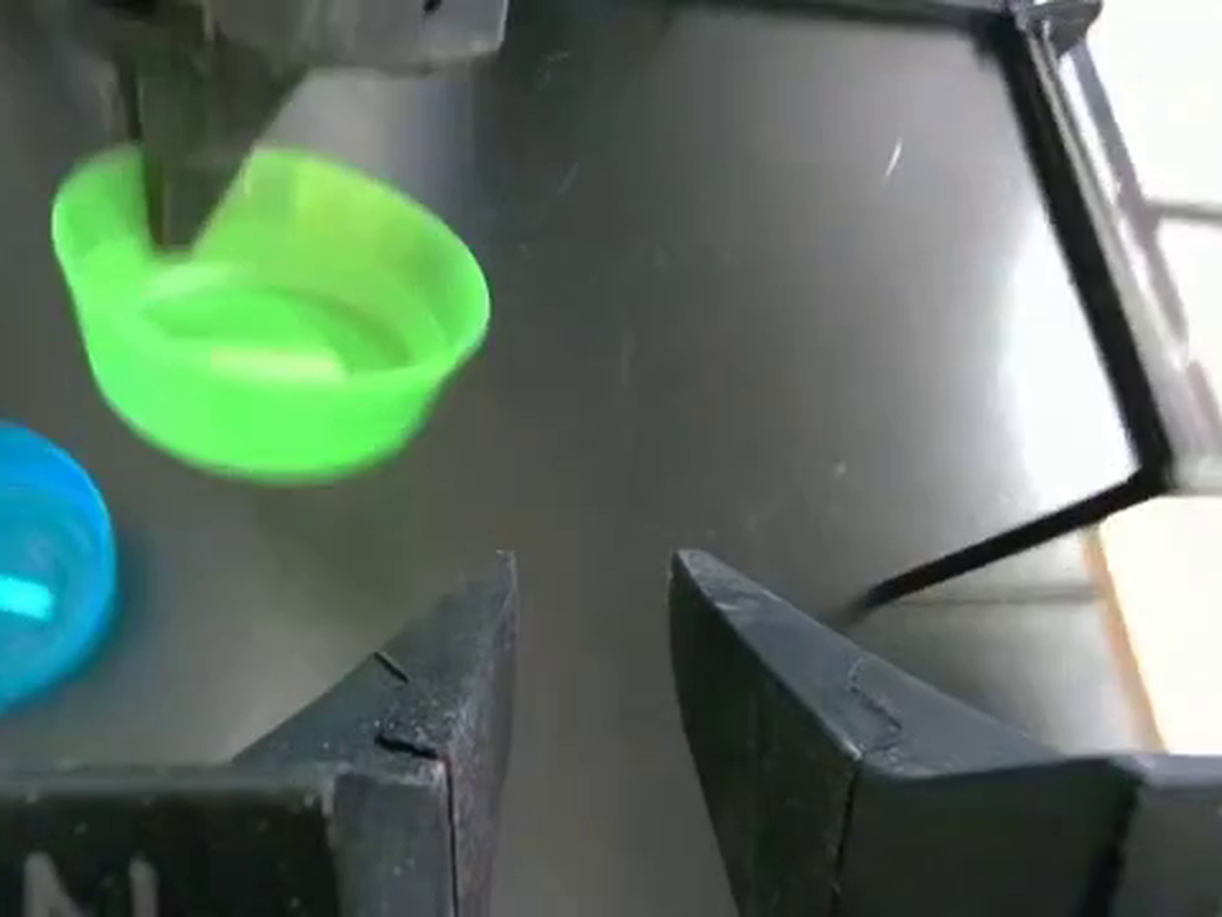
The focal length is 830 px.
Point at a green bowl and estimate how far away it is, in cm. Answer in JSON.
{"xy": [273, 304], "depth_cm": 27.6}
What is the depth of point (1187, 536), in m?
0.296
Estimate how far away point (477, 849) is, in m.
0.072
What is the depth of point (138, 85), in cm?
23.2
